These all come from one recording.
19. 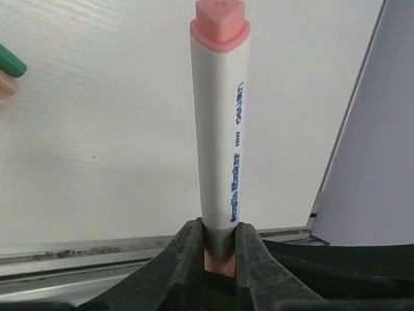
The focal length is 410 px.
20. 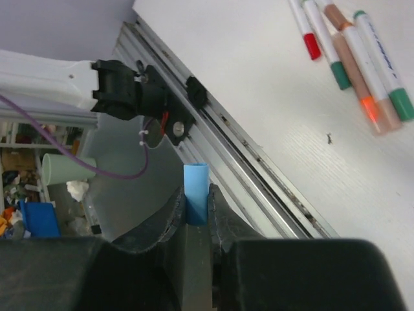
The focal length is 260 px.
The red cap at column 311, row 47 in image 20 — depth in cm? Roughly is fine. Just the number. 29
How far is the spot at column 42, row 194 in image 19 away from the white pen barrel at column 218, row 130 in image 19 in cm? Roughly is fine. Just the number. 26
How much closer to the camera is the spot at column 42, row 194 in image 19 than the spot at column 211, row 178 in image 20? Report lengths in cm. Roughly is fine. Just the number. 10
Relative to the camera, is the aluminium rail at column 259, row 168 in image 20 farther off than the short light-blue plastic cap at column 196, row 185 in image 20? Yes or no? yes
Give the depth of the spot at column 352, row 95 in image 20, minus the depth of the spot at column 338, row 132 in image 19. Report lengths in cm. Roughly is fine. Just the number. -37
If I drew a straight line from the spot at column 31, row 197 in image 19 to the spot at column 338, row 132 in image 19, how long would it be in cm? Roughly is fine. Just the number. 48
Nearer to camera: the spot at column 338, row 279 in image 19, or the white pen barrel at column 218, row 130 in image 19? white pen barrel at column 218, row 130 in image 19
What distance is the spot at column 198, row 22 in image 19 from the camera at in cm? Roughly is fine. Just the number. 9
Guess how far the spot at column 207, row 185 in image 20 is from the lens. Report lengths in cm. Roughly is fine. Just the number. 13
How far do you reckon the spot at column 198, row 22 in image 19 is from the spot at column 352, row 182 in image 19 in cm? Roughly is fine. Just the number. 64
